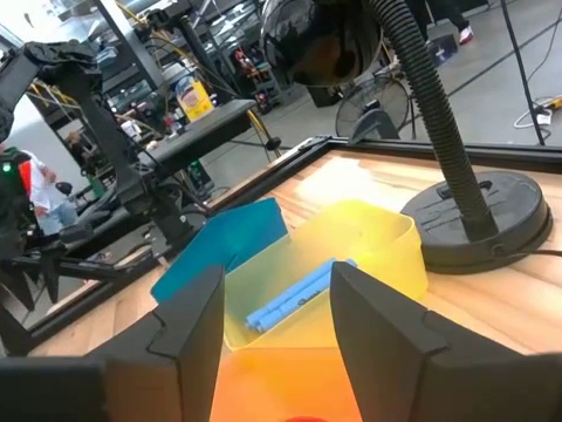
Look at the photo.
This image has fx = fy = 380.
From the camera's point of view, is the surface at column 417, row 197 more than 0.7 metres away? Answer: No
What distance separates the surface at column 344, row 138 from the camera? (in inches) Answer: 30.8 inches
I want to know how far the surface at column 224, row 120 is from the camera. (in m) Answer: 1.037 metres
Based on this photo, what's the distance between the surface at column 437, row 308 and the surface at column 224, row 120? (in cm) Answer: 83.5 centimetres
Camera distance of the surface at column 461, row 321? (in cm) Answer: 30.3 centimetres
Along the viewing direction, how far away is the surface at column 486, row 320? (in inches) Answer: 11.6 inches
